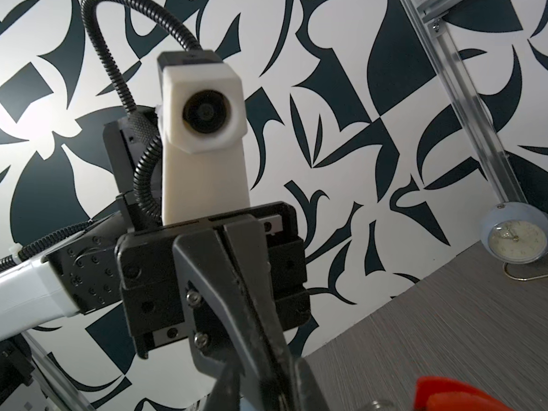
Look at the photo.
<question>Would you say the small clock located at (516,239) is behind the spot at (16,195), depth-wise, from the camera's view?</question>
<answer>no</answer>
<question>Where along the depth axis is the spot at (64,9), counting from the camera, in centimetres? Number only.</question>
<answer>53.5</answer>
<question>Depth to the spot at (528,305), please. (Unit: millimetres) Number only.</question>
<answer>456</answer>
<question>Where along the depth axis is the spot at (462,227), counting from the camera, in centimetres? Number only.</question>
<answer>68.0</answer>
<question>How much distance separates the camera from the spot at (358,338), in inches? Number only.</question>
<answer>23.5</answer>
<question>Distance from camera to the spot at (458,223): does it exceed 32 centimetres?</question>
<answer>yes</answer>
